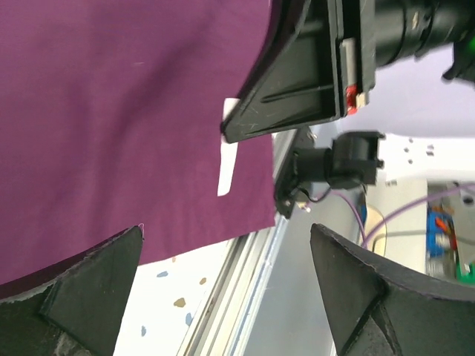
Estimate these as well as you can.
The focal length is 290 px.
1. Sideways adjustment for the cloth near (116, 87) (inches)? Answer in JSON. Positive means right.
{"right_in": -3.8}
2. How far must the end effector move forward until its tips are level with the cloth near (116, 87) (inches)? Answer in JSON.
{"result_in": 5.6}
